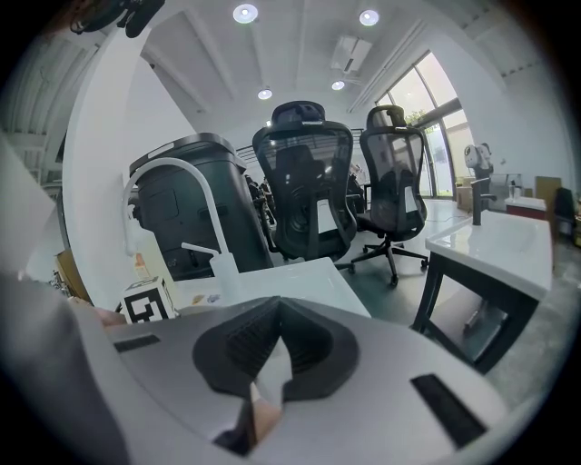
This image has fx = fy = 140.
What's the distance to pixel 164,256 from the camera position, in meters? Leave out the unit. 0.493
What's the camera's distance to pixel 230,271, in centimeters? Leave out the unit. 29.5
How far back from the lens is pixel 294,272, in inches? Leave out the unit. 13.8
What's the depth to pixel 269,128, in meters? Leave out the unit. 0.506
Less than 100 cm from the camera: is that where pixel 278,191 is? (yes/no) yes
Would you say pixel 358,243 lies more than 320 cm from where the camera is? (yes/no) no
